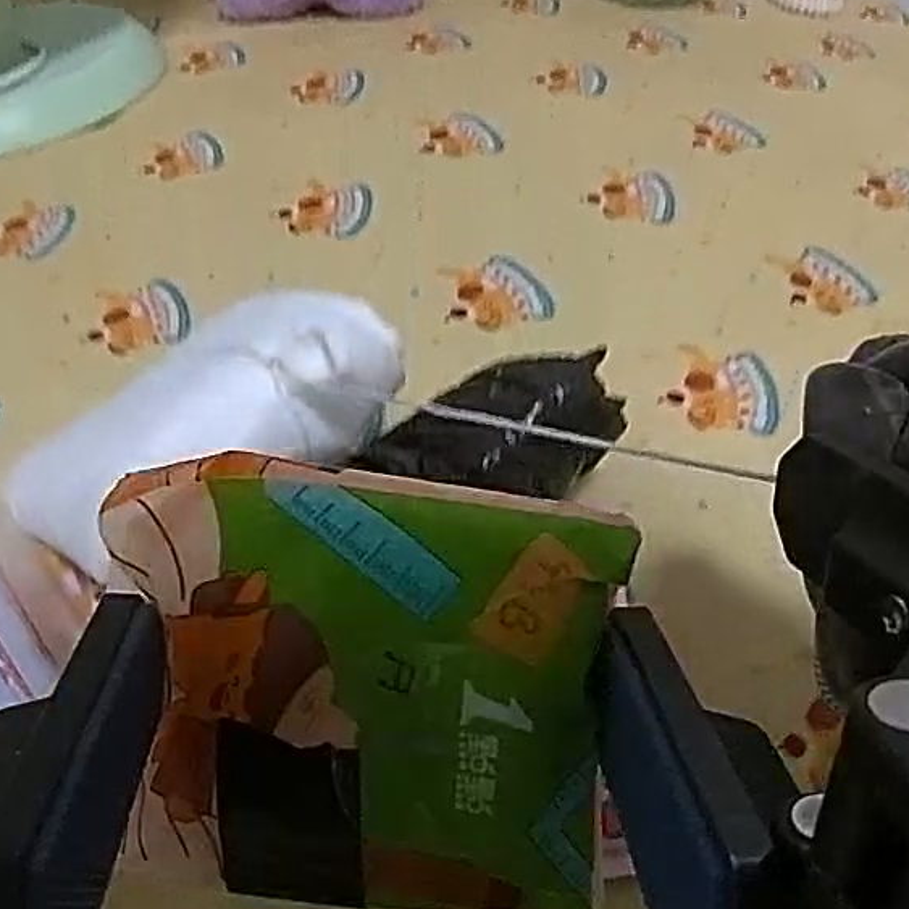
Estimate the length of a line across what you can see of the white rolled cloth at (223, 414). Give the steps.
Real size ≈ 10.1 cm
Edge pixels: (21, 527), (389, 323)
Apparent size = √((389 − 21)² + (527 − 323)²) = 421 px
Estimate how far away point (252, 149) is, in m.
0.41
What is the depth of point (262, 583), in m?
0.12
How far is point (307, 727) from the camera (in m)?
0.11
